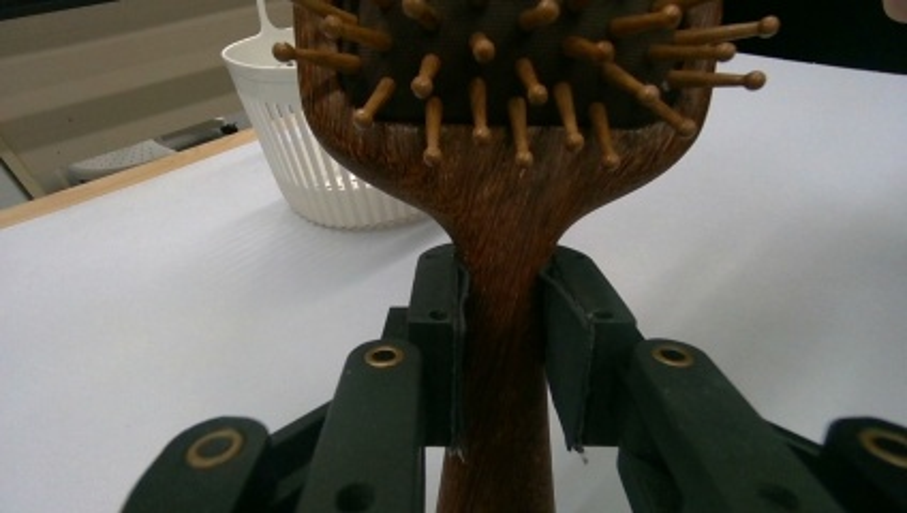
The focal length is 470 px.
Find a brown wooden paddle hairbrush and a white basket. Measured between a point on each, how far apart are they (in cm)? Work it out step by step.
Brown wooden paddle hairbrush: pixel (508, 110), depth ≈ 8.0 cm
White basket: pixel (328, 197), depth ≈ 27.4 cm
Difference in the image plane ≈ 8.4 cm
Depth difference = 27.4 - 8.0 = 19.4 cm
Distance = sqrt(difference in the image plane^2 + depth difference^2) = sqrt(8.4^2 + 19.4^2) = 21.1 cm
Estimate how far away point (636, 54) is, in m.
0.080
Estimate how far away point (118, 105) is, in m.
1.172
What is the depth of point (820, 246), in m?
0.236
